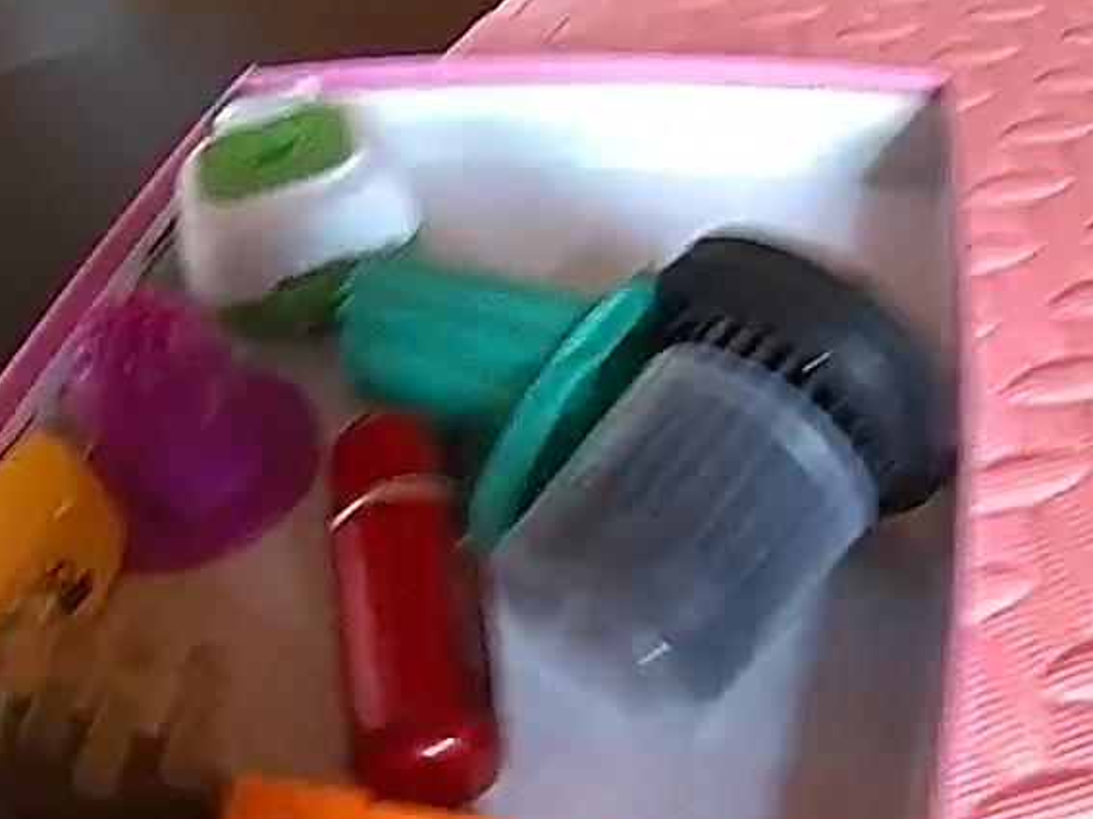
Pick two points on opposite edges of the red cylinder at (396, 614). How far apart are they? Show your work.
Real size ≈ 2.3 cm
Edges: (337, 620), (481, 606)
Size in the image = √((481 − 337)² + (620 − 606)²) = 145 px
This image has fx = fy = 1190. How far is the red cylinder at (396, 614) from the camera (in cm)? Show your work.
Depth = focal length × real size ÷ size in the image = 1190 × 2.3 ÷ 145 = 18.9 cm
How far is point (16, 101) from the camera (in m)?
0.52
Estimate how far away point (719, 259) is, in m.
0.18
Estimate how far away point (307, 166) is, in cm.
24.1
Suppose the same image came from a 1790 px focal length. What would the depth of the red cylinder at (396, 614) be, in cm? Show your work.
Depth = focal length × real size ÷ size in the image = 1790 × 2.3 ÷ 145 = 28.4 cm
